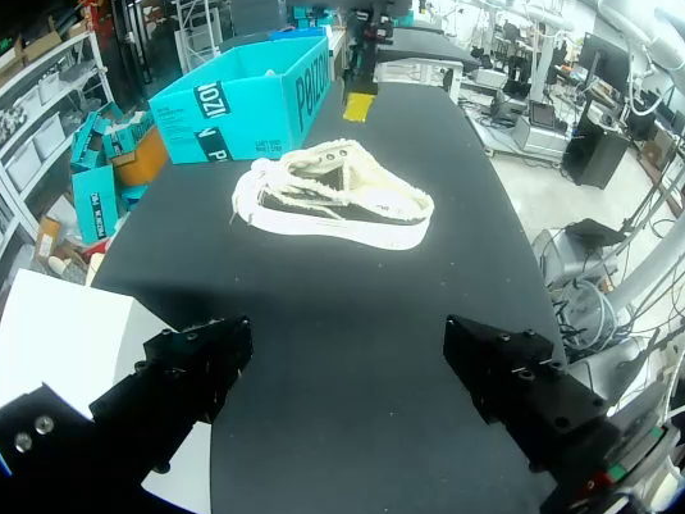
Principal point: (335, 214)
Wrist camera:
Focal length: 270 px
Find the teal shoebox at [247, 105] in the camera frame (x right, y down, z forward) and report its coordinates in inches. Answer: [-6.2, -7.3, 15.3]
What would the coordinates of the shoe be in the camera's reference frame (x right, y down, z forward), in inches? Answer: [-0.5, -2.4, 13.1]
